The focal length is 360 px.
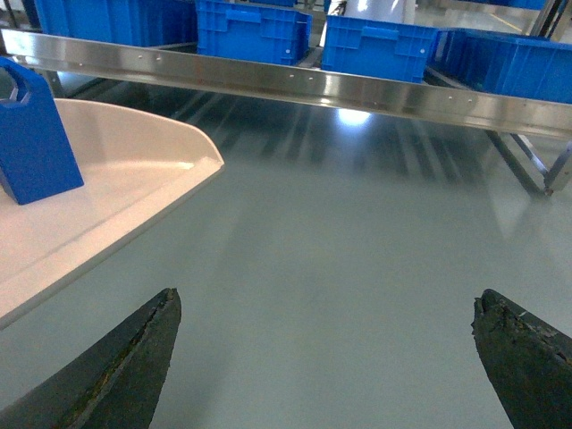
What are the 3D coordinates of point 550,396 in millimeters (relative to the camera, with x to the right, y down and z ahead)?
(53, 35, 72)

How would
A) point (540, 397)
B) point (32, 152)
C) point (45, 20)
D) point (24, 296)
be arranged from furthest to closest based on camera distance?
point (45, 20)
point (32, 152)
point (24, 296)
point (540, 397)

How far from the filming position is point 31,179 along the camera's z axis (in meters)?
0.245

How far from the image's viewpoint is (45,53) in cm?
110.3

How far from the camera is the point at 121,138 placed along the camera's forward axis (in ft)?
0.968

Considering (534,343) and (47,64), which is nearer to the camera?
(534,343)

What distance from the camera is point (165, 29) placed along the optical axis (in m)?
1.201

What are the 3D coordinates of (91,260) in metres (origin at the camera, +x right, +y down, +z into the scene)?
(-0.107, 0.020, 0.191)

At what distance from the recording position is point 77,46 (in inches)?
42.49

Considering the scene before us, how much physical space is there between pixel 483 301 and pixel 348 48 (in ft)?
3.674

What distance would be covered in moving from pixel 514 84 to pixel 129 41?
3.772ft

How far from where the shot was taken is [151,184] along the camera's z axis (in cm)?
27.7

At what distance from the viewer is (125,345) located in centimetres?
7.4

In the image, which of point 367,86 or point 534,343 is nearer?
point 534,343

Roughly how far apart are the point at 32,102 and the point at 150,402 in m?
0.235

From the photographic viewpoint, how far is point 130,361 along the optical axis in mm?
73

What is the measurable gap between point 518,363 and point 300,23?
4.346 feet
